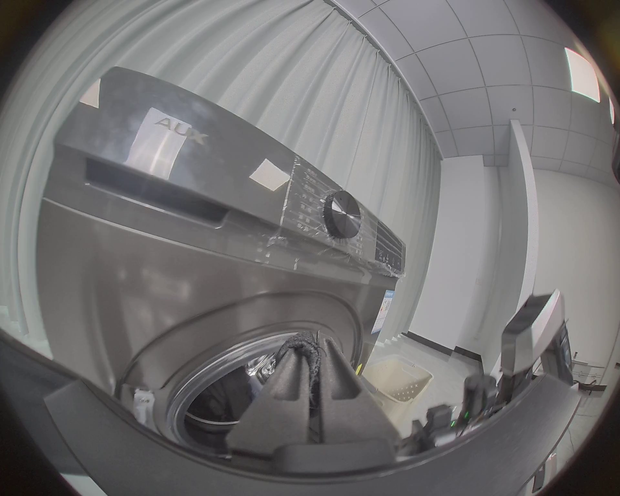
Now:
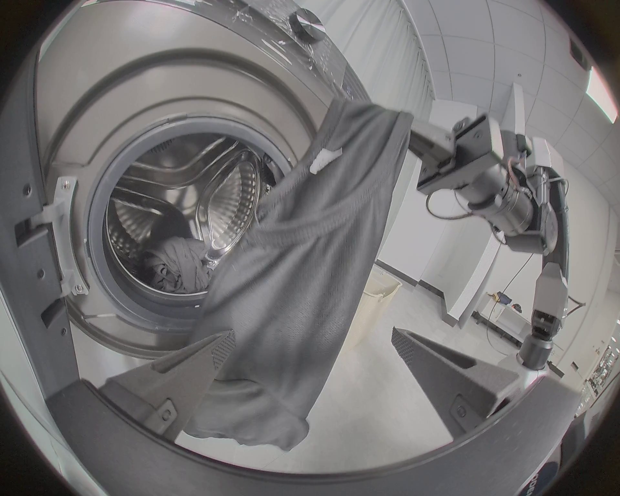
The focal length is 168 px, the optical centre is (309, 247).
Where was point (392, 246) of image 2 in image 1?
[422, 316]
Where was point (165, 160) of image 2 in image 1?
hidden
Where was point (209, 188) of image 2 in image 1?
hidden
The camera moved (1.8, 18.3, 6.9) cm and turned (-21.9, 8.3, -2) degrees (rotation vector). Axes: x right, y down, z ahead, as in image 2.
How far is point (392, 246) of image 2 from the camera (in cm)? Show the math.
Match in image 1: (422, 316)
Lens distortion: too large to triangulate
Depth ≈ 238.4 cm
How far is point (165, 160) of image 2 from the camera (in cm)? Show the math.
Match in image 1: hidden, so can't triangulate
Depth ≈ 29.9 cm
